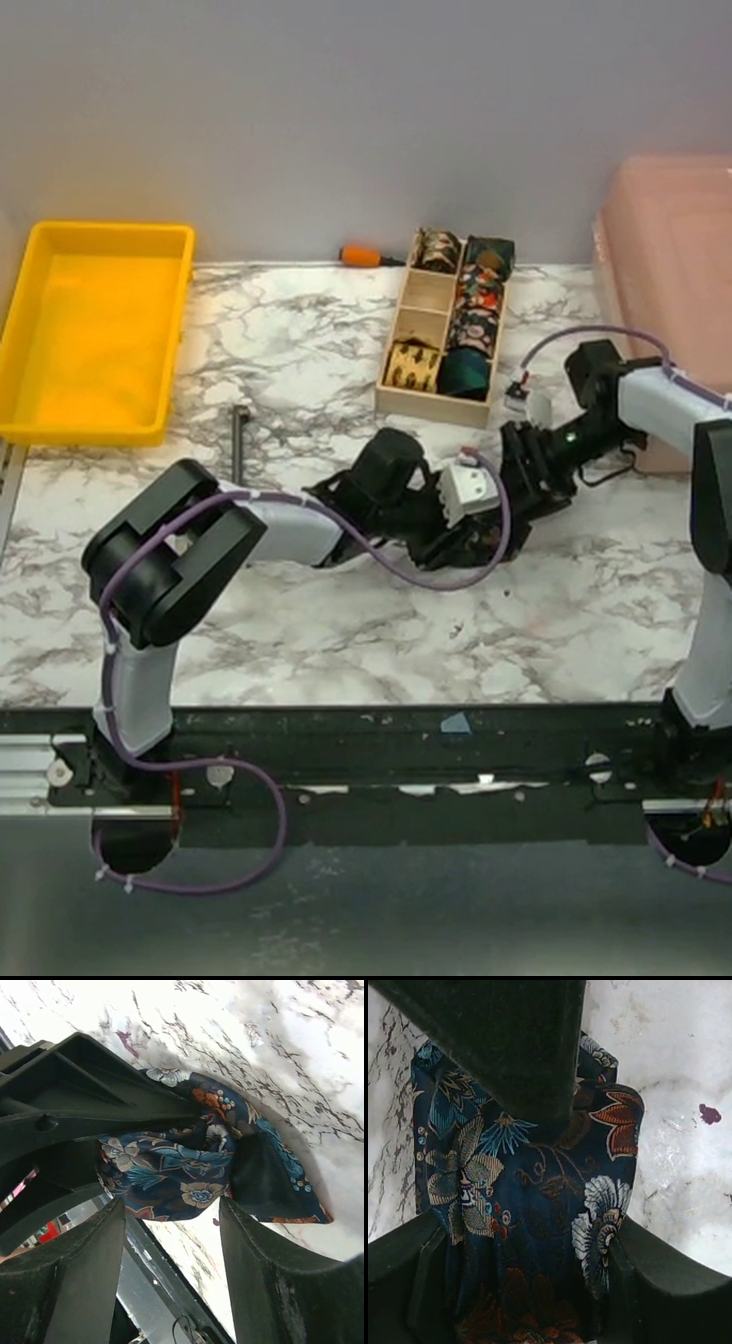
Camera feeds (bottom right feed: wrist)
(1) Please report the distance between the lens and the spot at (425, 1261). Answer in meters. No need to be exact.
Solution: 0.08
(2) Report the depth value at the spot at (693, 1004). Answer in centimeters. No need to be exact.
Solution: 17
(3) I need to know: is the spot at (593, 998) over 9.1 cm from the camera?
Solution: Yes
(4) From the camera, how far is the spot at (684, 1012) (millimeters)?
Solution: 173
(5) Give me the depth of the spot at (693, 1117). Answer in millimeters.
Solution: 167
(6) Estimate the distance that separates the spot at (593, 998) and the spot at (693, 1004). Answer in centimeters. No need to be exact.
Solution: 4
